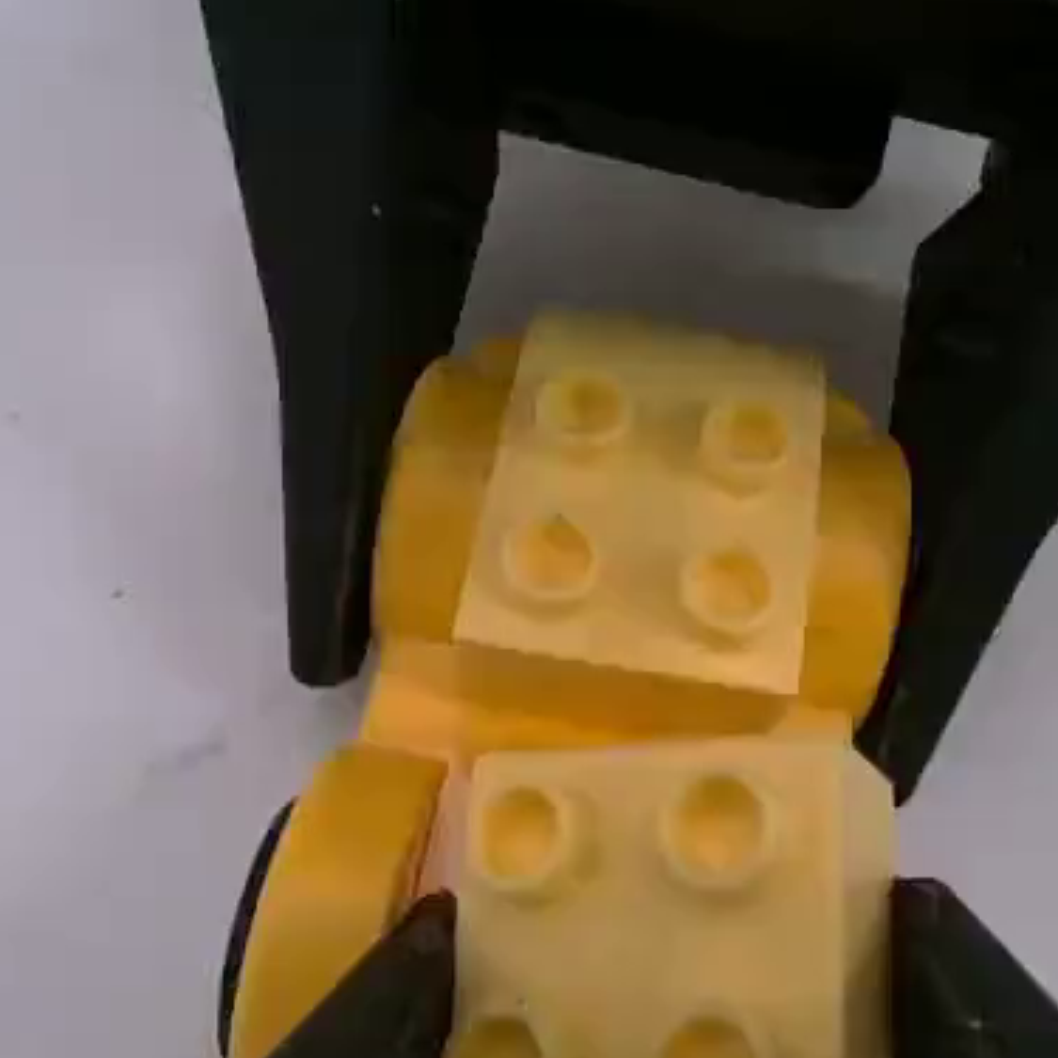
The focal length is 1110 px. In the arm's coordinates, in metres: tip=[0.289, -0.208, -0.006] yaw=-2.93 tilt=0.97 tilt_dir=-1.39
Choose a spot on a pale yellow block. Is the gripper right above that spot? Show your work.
Pale yellow block: at (655, 481)
Going straight down, the gripper lands at: (681, 946)
Error right in the picture ≈ -0.002 m
Error up in the picture ≈ 0.041 m
Picture right, in the arm's axes = (cos(yaw), sin(yaw)) = (cos(-2.93), sin(-2.93)) = (-0.978, -0.210)
Picture up, in the arm's axes = (-sin(yaw), cos(yaw)) = (0.210, -0.978)
Move = error right × picture right + error up × picture up = -0.002 × (-0.978, -0.210) + 0.041 × (0.210, -0.978) = (0.011, -0.040) m
Target = tip + move = (0.289, -0.208) + (0.011, -0.040) = (0.300, -0.248) m
Distance to move = √(0.011² + (-0.040)²) = 0.041 m
Lined up (within 0.02 m)? 0.041 ≥ 0.02, so no
